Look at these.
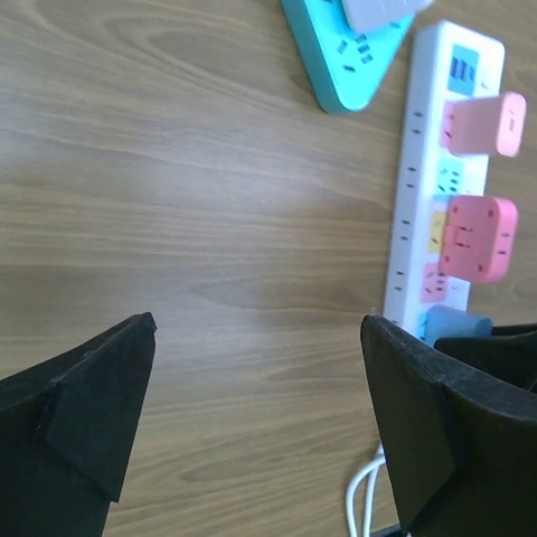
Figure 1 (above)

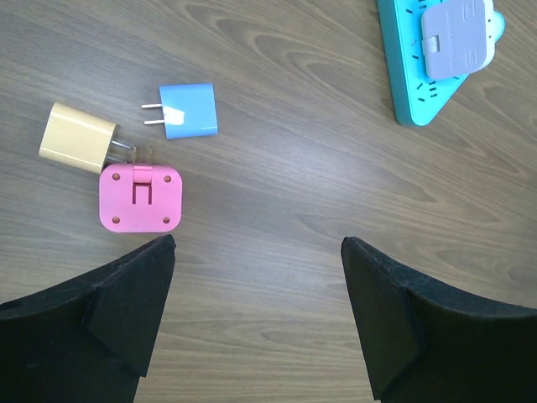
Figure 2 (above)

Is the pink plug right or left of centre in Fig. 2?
Left.

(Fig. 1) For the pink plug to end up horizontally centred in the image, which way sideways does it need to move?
Left.

